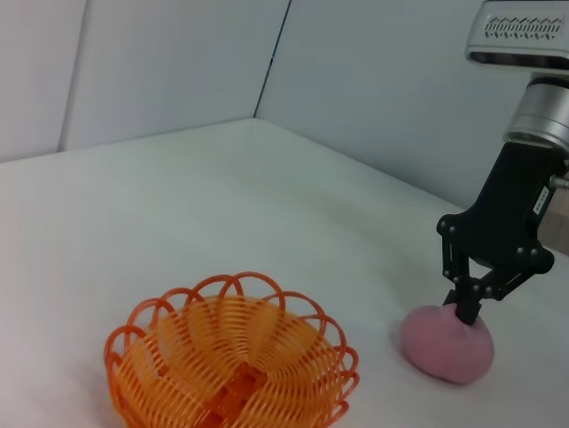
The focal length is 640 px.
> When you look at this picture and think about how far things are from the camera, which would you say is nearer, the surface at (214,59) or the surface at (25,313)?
the surface at (25,313)
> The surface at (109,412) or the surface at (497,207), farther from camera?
the surface at (497,207)
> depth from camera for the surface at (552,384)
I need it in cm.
51.4 centimeters
